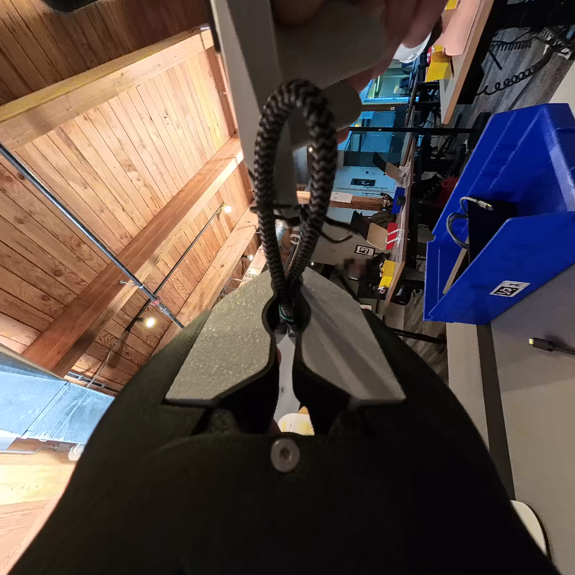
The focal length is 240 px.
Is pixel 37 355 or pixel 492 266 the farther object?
pixel 37 355

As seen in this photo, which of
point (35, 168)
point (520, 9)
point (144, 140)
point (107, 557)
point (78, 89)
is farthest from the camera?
point (144, 140)

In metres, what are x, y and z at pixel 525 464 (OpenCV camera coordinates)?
(0.299, 0.223, 0.303)

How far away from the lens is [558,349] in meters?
0.279

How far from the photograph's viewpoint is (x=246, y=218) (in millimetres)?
4694

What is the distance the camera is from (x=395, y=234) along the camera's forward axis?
8.919 ft

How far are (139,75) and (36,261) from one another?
5.662ft

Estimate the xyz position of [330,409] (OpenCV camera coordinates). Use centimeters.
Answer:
(1.2, 3.4, 6.7)

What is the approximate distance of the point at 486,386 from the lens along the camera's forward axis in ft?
1.361

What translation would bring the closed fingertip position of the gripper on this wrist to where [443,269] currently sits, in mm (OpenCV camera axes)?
(344, -29, 389)

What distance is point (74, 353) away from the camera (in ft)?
6.359

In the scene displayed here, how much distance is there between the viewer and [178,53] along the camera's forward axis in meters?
2.305

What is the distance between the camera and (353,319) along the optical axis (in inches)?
3.49

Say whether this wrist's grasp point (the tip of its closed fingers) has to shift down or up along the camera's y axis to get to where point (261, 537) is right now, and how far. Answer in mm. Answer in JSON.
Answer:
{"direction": "down", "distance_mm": 51}

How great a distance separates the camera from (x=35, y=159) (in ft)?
5.828

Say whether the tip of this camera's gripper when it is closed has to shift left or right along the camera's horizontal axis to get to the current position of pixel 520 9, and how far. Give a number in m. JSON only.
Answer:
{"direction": "right", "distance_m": 0.947}

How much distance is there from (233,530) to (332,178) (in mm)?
77

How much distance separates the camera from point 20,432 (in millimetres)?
1306

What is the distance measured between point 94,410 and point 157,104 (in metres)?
2.991

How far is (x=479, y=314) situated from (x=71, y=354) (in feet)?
8.479

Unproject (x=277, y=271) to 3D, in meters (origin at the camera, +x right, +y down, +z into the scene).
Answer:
(-0.004, -0.007, 0.098)

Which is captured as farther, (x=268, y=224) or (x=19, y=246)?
(x=19, y=246)

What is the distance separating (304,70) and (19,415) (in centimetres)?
201.9

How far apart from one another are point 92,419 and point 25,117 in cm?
194.6

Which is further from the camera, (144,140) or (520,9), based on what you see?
(144,140)

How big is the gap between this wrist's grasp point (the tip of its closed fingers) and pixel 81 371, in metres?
3.138

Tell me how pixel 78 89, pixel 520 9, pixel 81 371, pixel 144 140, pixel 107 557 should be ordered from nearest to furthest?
pixel 107 557
pixel 520 9
pixel 78 89
pixel 81 371
pixel 144 140
